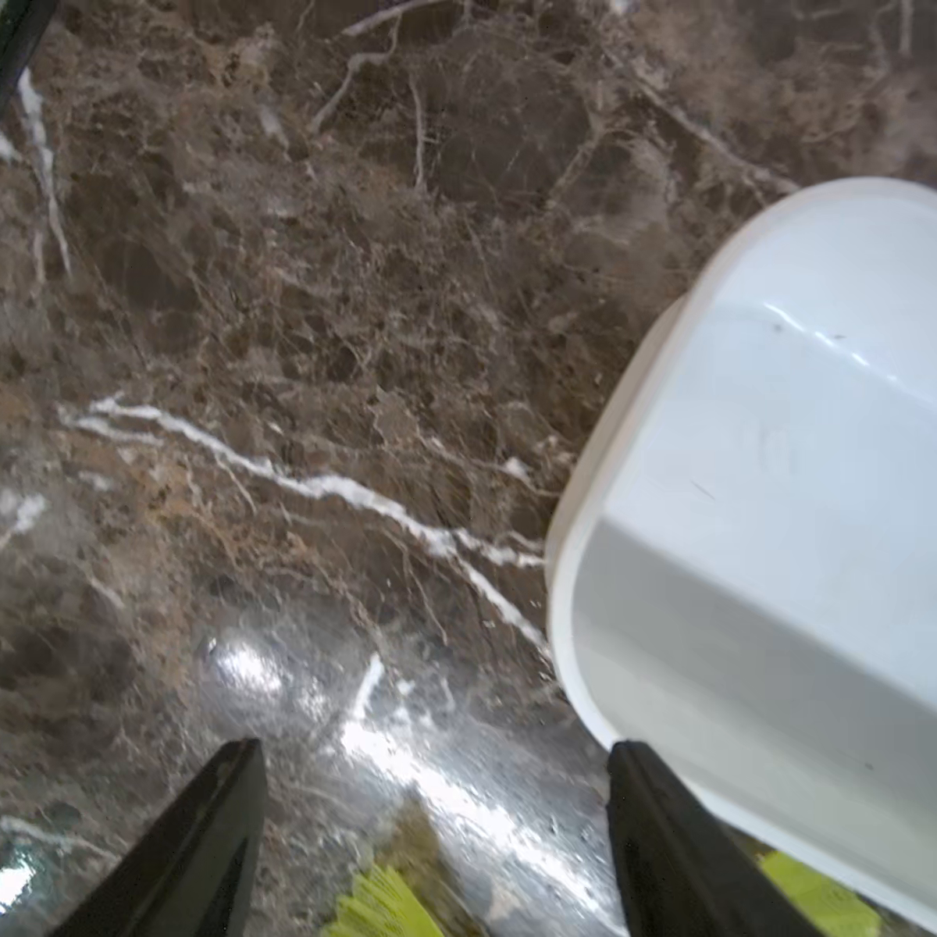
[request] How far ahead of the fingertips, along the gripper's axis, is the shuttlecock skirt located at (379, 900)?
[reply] 55 millimetres from the fingertips.
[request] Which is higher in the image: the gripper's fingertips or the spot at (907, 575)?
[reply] The spot at (907, 575) is higher in the image.
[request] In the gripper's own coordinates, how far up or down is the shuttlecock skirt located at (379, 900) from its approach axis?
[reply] The gripper should go 159 millimetres down.
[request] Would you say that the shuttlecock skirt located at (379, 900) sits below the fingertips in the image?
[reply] Yes.
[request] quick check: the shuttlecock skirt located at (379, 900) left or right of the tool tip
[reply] Left, as far as I can tell.
